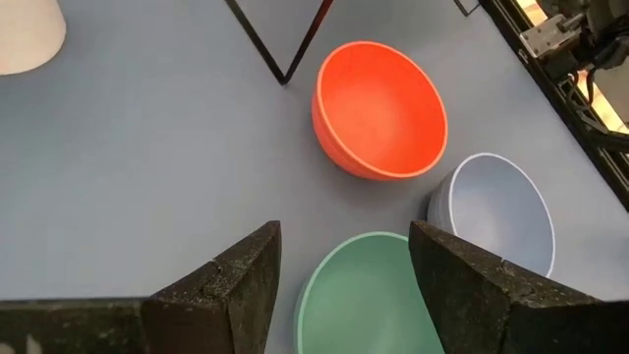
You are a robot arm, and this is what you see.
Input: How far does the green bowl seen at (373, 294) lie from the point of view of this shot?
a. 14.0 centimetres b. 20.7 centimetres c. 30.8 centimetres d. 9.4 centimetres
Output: c.
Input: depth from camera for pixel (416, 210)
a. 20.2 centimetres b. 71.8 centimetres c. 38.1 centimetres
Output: c.
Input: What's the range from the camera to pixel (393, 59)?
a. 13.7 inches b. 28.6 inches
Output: a.
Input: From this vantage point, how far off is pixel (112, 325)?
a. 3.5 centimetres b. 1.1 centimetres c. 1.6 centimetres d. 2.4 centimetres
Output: a.
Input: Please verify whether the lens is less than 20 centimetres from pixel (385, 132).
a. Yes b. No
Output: b.
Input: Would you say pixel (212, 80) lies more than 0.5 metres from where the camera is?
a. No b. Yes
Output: a.
